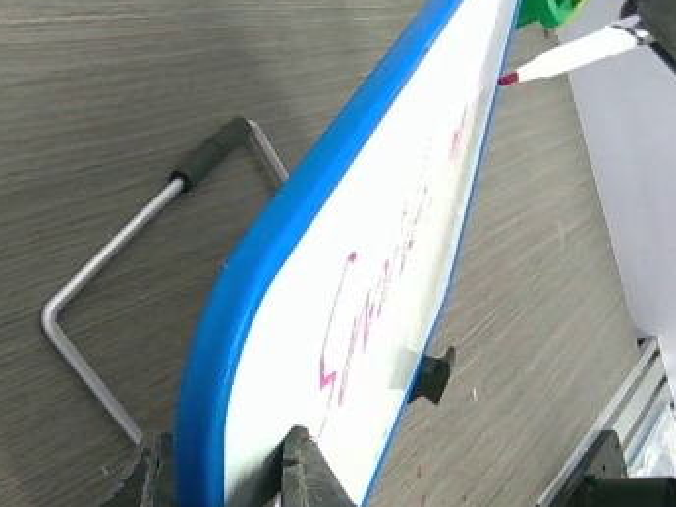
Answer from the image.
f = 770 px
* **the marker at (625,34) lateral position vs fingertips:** 12.7 centimetres to the right
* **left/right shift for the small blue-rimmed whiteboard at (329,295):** 1.9 centimetres to the right
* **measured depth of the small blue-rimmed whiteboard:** 14.3 centimetres
